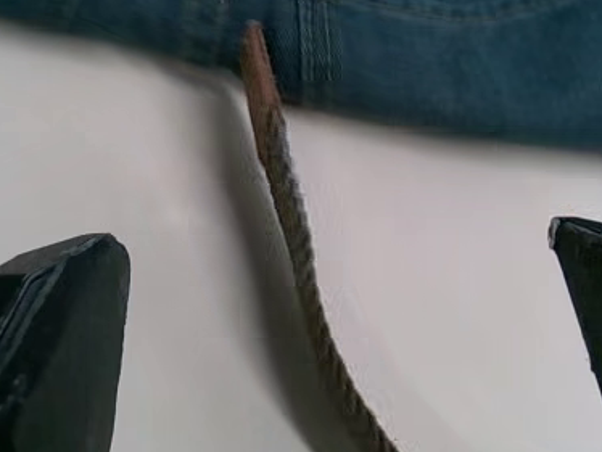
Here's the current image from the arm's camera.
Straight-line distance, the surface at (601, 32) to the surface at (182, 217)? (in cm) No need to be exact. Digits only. 17
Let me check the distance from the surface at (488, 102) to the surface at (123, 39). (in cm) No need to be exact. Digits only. 12
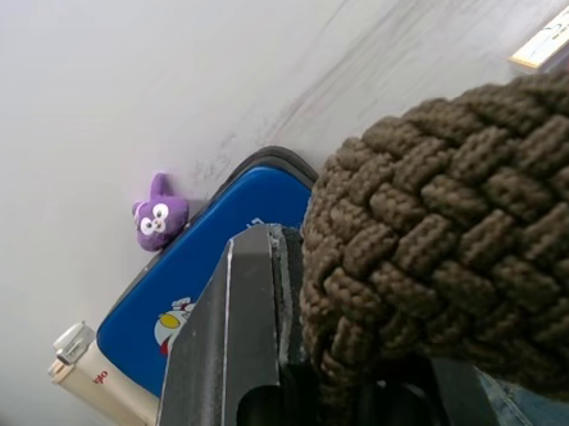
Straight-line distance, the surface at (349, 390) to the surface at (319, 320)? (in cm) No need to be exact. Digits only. 1
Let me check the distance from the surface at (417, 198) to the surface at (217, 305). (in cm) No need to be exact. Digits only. 3
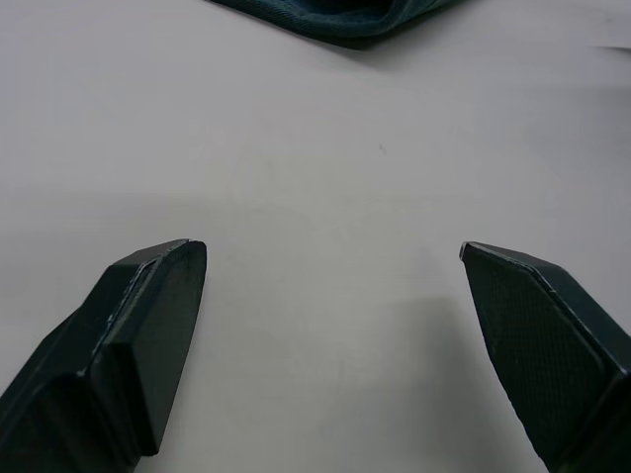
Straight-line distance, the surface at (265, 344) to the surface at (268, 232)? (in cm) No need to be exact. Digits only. 4
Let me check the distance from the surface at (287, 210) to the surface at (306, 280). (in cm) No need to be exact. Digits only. 3
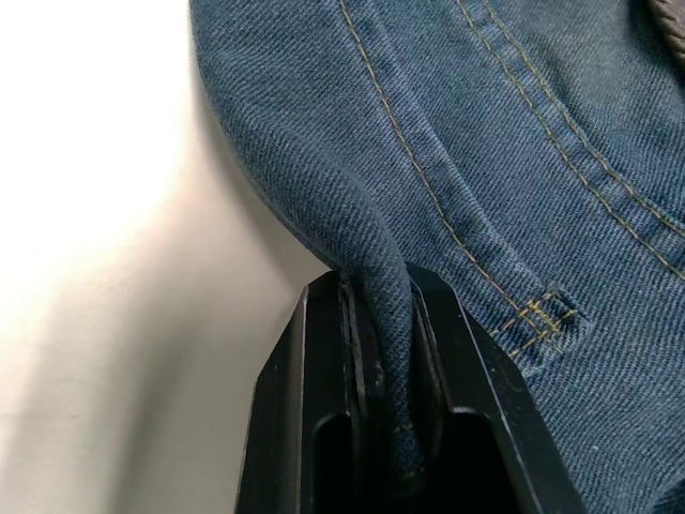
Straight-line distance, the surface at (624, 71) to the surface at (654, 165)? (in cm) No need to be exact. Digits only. 3
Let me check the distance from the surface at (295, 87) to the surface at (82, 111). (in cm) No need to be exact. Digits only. 6
